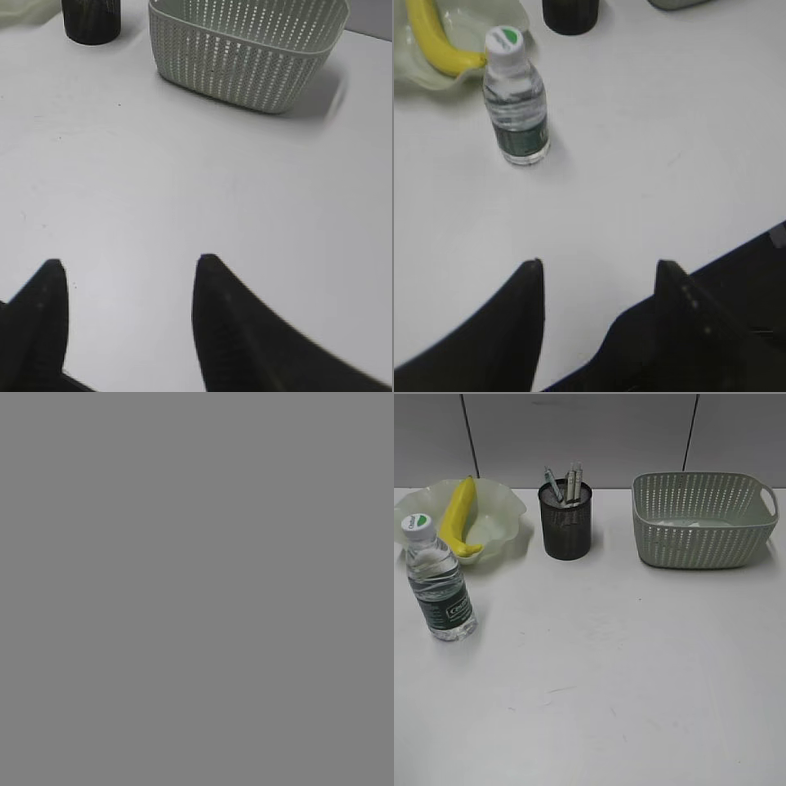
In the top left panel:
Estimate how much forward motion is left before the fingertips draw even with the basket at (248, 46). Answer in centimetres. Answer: 37.7
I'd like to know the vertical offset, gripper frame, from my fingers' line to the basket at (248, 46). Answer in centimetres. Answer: 2.8 up
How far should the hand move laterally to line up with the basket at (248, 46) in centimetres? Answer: 12.5 to the right
